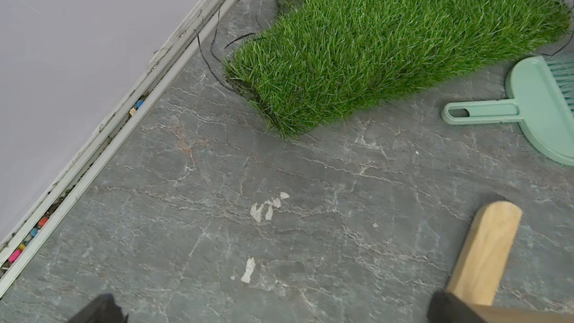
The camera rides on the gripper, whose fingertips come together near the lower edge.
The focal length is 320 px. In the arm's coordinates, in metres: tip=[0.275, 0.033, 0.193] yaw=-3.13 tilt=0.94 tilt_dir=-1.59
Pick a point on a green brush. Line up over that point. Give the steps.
Green brush: pixel (555, 87)
Going straight down, the gripper lands at: (259, 307)
Gap right in the image: about 0.314 m
Gap up in the image: about 0.196 m
Image right, in the arm's axes = (cos(yaw), sin(yaw)) = (cos(-3.13), sin(-3.13)) = (-1.000, -0.012)
Image up, in the arm's axes = (-sin(yaw), cos(yaw)) = (0.012, -1.000)
Move = gap right * image right + gap up * image up = 0.314 * (-1.000, -0.012) + 0.196 * (0.012, -1.000) = (-0.312, -0.200) m
Goal = tip + move = (0.275, 0.033) + (-0.312, -0.200) = (-0.037, -0.167) m
Length of the move = sqrt((-0.312)^2 + (-0.200)^2) = 0.371 m
Lined up before the move (within 0.02 m)? 0.371 >= 0.02, so no
